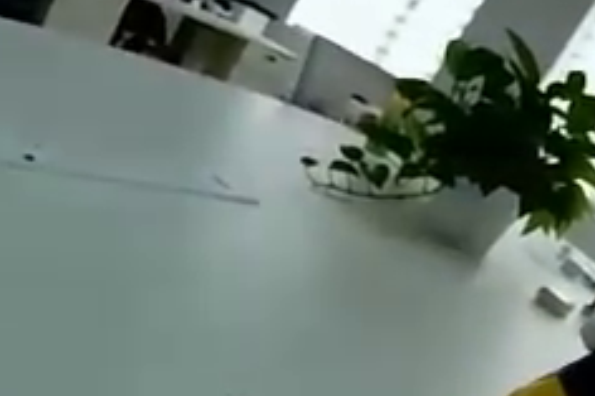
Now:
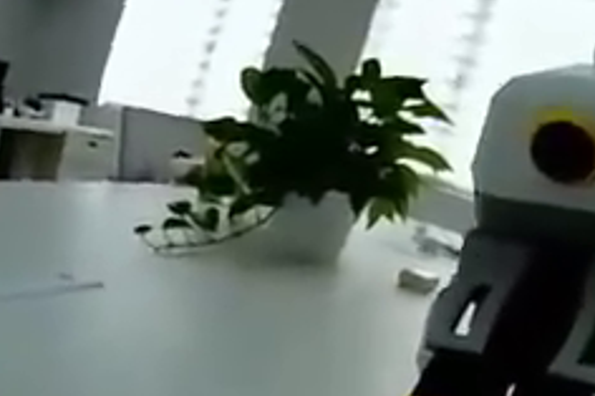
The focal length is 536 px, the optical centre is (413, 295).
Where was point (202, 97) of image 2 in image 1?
[392, 49]
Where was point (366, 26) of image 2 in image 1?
[570, 33]
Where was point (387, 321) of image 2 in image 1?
[512, 331]
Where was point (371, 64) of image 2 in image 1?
[577, 76]
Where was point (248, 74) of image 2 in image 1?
[454, 46]
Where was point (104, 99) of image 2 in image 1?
[294, 21]
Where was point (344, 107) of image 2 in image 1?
[539, 110]
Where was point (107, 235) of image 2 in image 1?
[268, 154]
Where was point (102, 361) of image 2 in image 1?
[237, 283]
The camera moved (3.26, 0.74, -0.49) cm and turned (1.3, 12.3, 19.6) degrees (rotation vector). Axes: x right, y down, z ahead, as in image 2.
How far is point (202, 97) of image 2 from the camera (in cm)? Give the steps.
Match in image 1: (392, 49)
Lens distortion: too large to triangulate
Estimated depth ≈ 325.7 cm
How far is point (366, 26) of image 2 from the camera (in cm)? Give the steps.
Match in image 1: (570, 33)
Lens distortion: too large to triangulate
Estimated depth ≈ 263.3 cm
